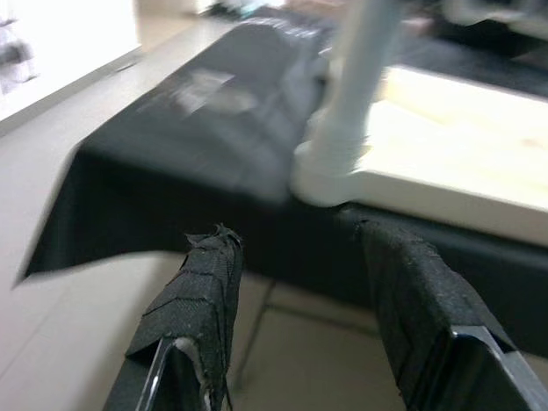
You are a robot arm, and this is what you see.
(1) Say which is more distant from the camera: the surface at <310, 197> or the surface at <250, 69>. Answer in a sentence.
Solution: Depth comparison of the surface at <310, 197> and the surface at <250, 69>: the farther is the surface at <250, 69>.
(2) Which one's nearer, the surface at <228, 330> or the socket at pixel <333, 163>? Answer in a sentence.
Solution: In the comparison between the surface at <228, 330> and the socket at pixel <333, 163>, the closer to the camera is the surface at <228, 330>.
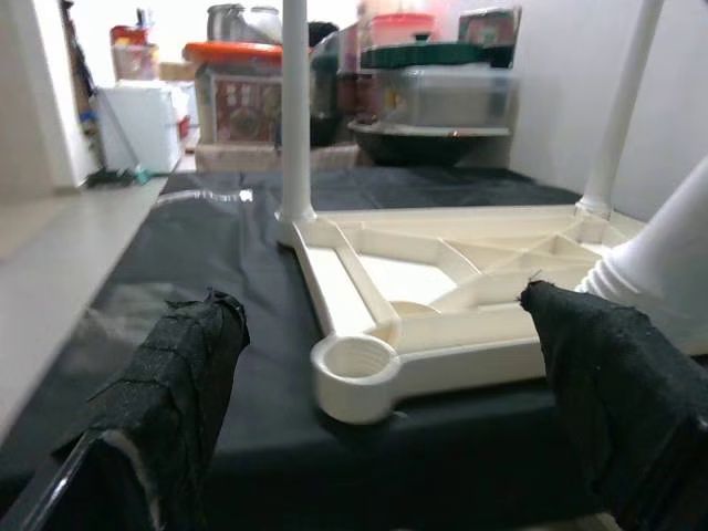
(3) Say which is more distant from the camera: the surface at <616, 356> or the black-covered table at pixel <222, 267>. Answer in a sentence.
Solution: Depth comparison of the surface at <616, 356> and the black-covered table at pixel <222, 267>: the farther is the black-covered table at pixel <222, 267>.
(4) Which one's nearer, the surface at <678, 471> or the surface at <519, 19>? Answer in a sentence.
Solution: In the comparison between the surface at <678, 471> and the surface at <519, 19>, the closer to the camera is the surface at <678, 471>.
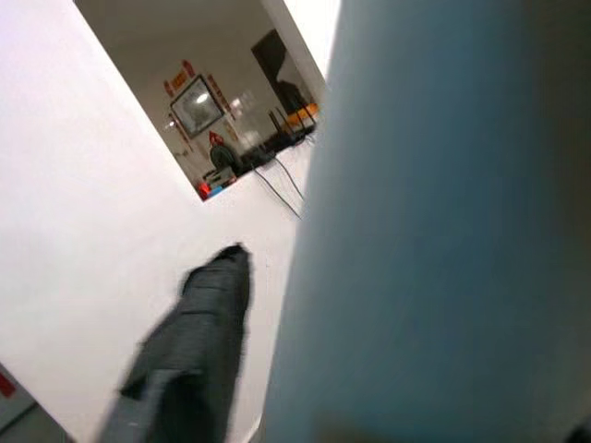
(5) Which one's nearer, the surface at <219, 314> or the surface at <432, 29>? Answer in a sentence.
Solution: In the comparison between the surface at <219, 314> and the surface at <432, 29>, the closer to the camera is the surface at <432, 29>.
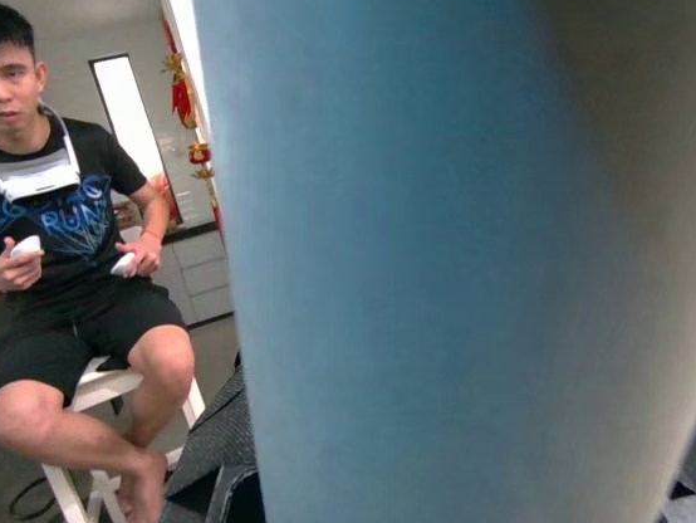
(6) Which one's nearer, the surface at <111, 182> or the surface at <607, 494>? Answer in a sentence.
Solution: In the comparison between the surface at <111, 182> and the surface at <607, 494>, the closer to the camera is the surface at <607, 494>.
